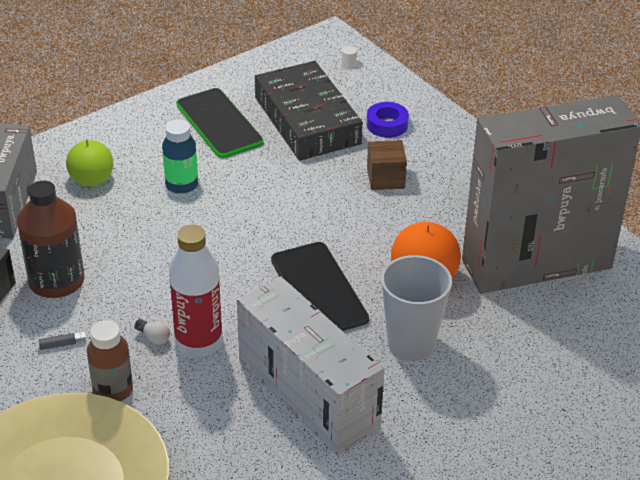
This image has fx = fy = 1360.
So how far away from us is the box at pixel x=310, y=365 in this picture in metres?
1.39 m
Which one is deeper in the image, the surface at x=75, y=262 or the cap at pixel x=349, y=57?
the cap at pixel x=349, y=57
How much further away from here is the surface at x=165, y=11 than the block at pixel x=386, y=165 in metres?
1.55 m
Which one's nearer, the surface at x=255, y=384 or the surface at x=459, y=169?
the surface at x=255, y=384
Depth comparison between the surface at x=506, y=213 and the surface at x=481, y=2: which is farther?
the surface at x=481, y=2
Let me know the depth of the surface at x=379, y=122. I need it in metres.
1.83 m
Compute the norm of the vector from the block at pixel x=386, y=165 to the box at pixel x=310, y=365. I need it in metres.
0.41 m
